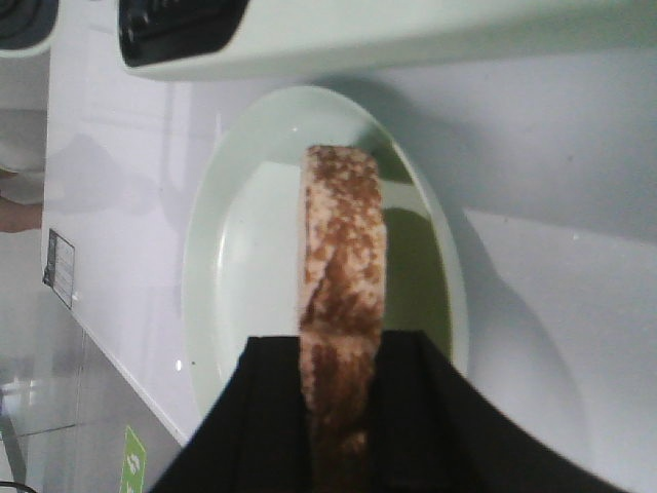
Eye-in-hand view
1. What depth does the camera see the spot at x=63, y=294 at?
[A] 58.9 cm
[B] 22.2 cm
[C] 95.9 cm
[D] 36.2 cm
A
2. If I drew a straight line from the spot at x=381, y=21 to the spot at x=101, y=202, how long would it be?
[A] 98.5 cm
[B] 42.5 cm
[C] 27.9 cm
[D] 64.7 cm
B
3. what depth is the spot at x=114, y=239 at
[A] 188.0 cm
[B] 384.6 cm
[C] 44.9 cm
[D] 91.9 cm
C
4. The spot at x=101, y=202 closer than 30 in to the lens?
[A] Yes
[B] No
A
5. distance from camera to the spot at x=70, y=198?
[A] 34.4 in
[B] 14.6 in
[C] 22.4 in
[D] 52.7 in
C
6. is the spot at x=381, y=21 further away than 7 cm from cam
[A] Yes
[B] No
A
